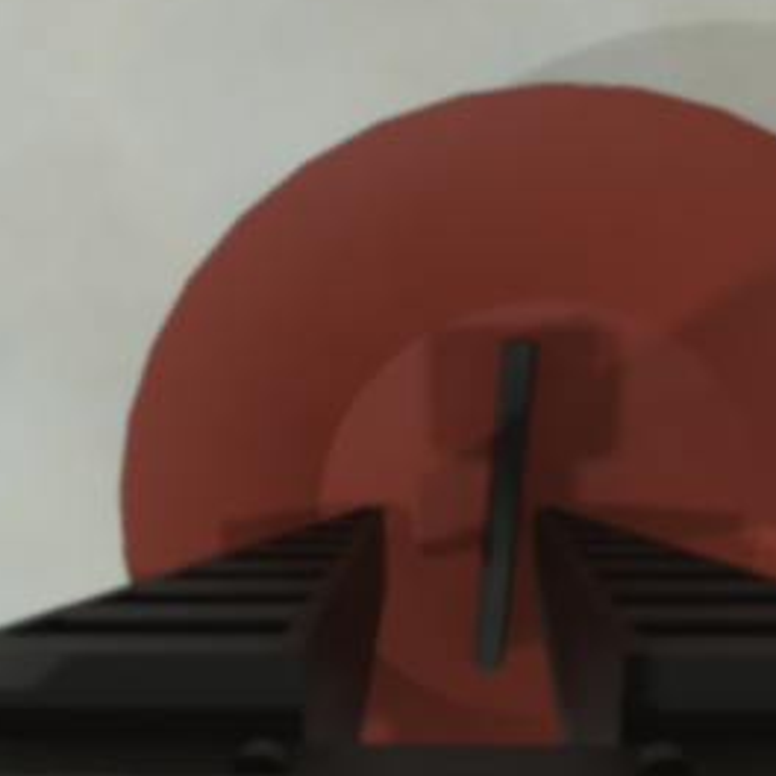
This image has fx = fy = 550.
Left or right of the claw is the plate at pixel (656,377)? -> Right.
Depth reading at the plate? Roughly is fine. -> 4 inches.
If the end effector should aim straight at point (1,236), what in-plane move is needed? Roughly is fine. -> Left 4 inches and up 2 inches.
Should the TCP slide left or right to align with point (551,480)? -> Right.
